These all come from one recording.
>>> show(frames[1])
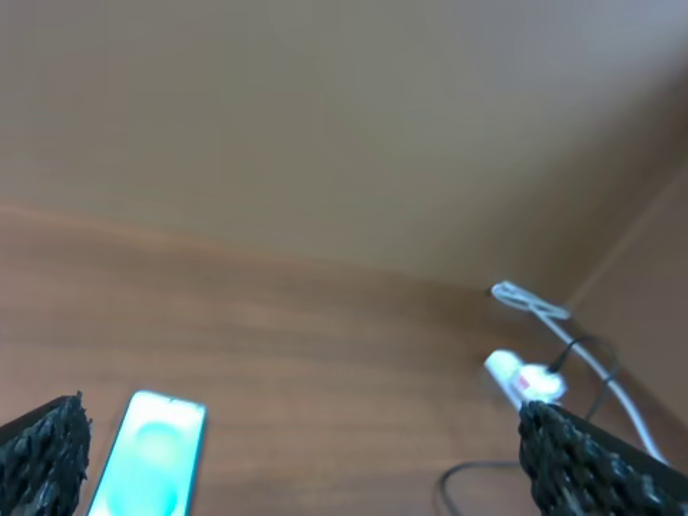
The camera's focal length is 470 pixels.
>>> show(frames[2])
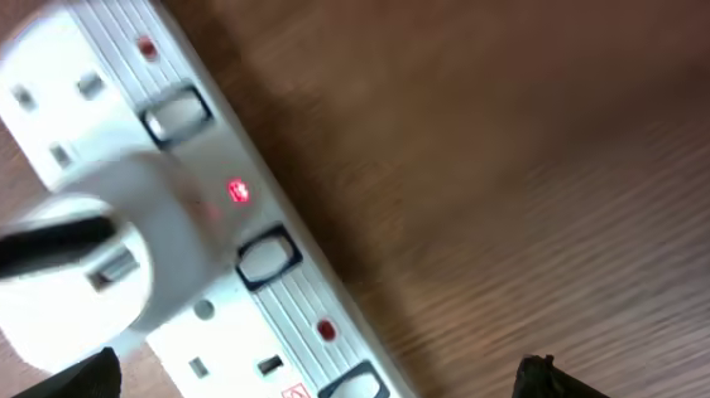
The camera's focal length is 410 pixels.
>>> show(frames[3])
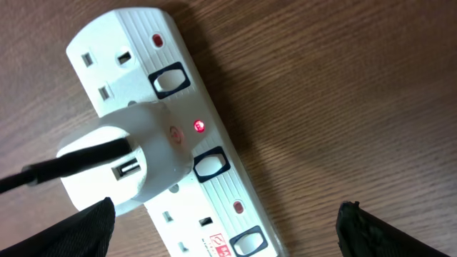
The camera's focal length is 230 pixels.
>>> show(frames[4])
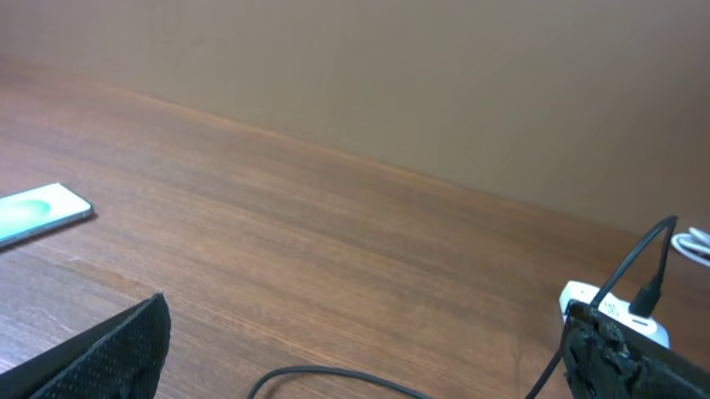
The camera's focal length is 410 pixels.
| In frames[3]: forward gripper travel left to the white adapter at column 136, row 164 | 0.016 m. |
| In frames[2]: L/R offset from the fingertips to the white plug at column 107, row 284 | 0.053 m to the left. |
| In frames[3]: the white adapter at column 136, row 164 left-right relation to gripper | Left. |
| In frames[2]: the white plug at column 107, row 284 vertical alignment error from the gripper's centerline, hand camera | 0.015 m up. |
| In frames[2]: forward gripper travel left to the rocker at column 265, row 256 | 0.044 m. |
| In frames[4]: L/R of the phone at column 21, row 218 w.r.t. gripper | Left. |
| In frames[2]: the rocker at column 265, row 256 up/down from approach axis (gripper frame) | 0.007 m up. |
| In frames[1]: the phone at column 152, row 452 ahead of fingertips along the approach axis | 0.206 m. |
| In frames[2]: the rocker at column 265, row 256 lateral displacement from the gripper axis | 0.017 m to the left. |
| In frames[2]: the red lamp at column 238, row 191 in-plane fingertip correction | 0.026 m to the left and 0.026 m up. |
